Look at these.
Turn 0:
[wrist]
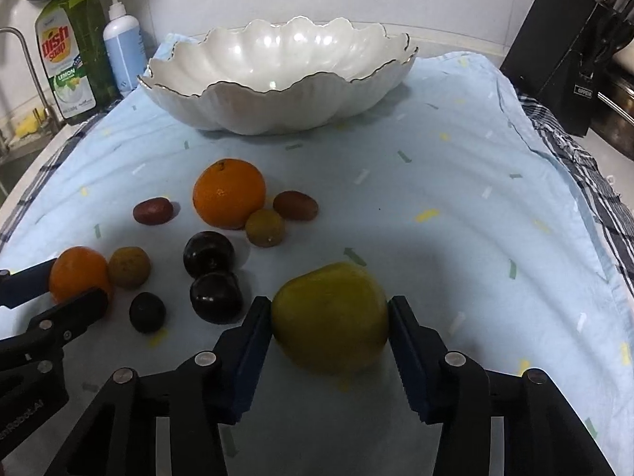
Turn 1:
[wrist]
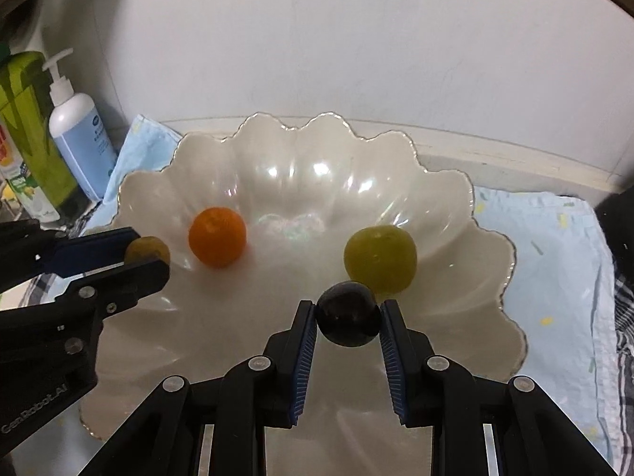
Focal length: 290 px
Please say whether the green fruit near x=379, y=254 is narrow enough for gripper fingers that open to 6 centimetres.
yes

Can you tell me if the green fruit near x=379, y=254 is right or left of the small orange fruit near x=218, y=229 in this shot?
right

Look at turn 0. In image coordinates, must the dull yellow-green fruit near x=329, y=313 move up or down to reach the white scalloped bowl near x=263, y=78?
up

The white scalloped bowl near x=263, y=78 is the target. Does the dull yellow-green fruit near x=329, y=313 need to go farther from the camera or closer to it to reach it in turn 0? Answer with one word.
farther

